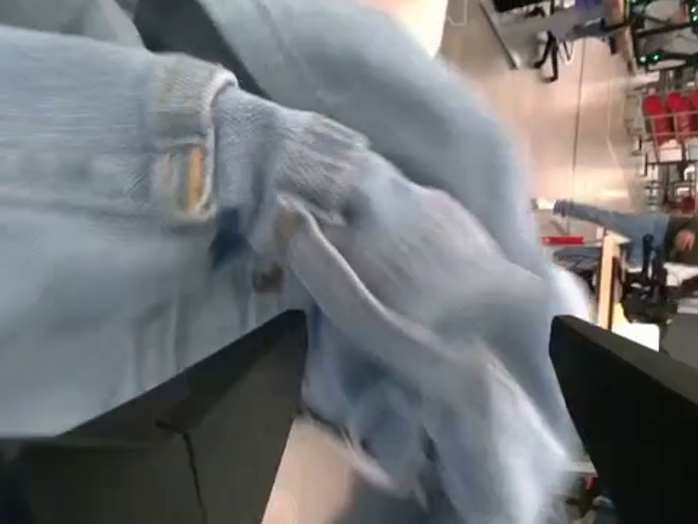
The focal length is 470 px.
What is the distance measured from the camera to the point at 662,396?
67 mm

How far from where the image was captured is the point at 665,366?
0.073 metres

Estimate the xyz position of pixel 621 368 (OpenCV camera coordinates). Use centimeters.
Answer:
(4.6, 1.8, 7.6)

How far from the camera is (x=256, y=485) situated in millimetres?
84

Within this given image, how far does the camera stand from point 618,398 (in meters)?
0.077

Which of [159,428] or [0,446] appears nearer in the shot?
[0,446]

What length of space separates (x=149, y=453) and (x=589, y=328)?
8.0 cm

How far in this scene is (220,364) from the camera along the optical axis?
7.9 cm

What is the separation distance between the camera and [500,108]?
2.511 m

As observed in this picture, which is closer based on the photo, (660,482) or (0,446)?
(0,446)

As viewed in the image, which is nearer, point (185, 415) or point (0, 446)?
point (0, 446)

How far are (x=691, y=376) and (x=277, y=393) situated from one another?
71mm

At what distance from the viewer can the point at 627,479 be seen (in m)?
0.076

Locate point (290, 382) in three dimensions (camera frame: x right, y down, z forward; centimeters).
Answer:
(-1.2, 2.5, 9.9)

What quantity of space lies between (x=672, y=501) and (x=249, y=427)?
2.59 inches

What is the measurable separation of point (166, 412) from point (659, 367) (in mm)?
75

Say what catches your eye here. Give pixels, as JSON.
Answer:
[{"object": "denim shirt", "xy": [134, 219]}, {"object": "rack", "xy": [685, 124]}, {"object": "pale floor", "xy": [554, 130]}]

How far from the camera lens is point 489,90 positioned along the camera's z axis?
2.425 metres
